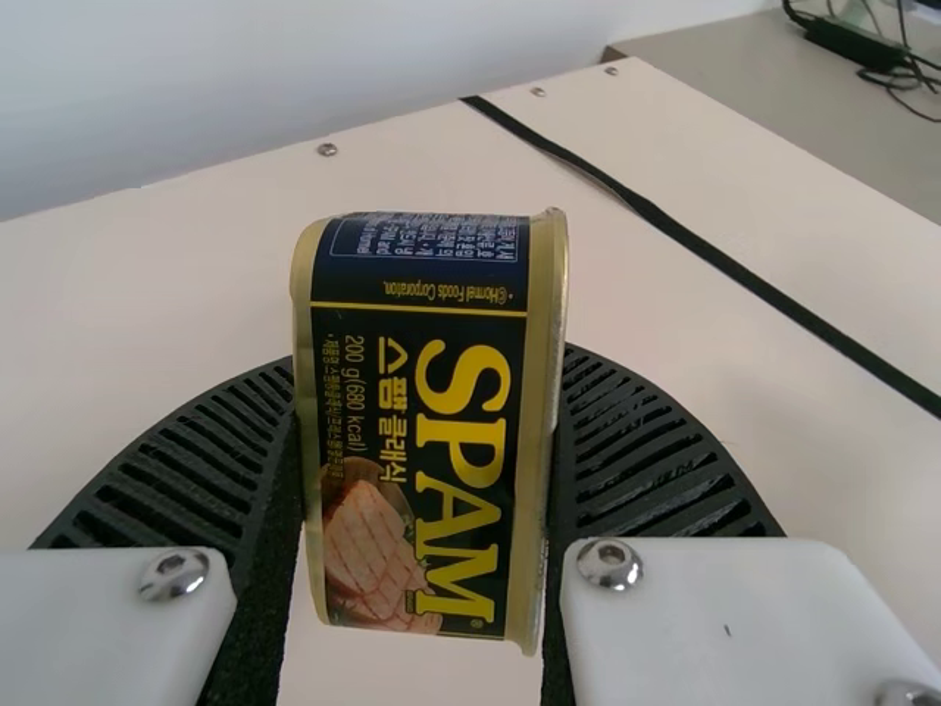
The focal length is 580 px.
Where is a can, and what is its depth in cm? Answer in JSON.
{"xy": [430, 315], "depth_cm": 9.8}
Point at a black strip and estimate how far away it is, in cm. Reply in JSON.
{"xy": [906, 386], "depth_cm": 37.0}
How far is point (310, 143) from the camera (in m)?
0.426
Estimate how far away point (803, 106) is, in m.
0.707
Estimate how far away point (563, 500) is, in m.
0.086
